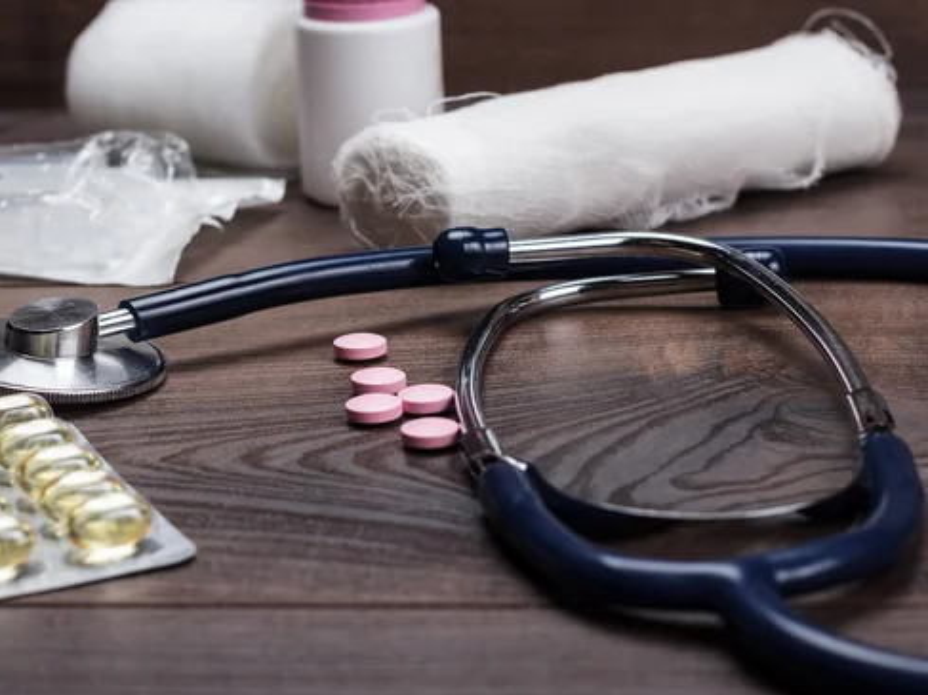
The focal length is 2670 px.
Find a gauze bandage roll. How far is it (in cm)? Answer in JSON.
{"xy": [627, 145], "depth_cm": 61.6}
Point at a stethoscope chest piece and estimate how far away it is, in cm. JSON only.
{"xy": [50, 355], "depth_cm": 52.2}
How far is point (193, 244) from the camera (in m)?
0.64
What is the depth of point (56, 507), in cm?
45.1
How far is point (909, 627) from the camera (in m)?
0.42
